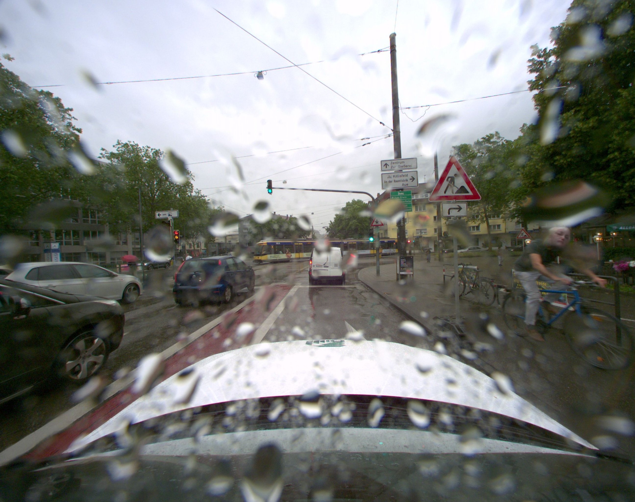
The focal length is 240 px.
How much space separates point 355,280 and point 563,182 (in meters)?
15.1

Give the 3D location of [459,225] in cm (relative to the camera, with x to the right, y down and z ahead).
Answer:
(3071, -522, 5286)

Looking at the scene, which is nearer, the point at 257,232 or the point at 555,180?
the point at 555,180

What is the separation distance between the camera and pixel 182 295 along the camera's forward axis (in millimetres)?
6862

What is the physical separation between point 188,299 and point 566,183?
2145 cm

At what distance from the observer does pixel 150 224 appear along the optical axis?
41.8m

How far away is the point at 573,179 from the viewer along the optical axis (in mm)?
14442

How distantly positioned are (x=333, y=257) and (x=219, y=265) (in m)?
5.18

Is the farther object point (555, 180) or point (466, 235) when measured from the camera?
point (466, 235)

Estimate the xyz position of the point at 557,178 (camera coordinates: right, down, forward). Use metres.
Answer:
(14.89, -4.43, 15.00)

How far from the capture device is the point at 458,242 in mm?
53070

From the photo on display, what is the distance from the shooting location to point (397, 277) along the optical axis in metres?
12.2

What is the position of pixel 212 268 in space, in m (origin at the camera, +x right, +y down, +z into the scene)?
(-3.32, 0.57, 7.18)

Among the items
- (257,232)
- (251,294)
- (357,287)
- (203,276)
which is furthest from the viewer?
(257,232)

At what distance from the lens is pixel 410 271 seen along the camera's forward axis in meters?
11.5

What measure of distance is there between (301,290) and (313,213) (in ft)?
142

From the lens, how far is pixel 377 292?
8702mm

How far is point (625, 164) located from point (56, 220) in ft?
189

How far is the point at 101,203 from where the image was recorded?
35.8 meters

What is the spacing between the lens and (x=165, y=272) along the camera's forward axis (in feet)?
22.4

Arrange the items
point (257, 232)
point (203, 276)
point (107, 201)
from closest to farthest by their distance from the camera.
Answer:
point (203, 276)
point (107, 201)
point (257, 232)

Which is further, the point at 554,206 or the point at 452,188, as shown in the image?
the point at 554,206

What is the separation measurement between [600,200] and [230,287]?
20179mm
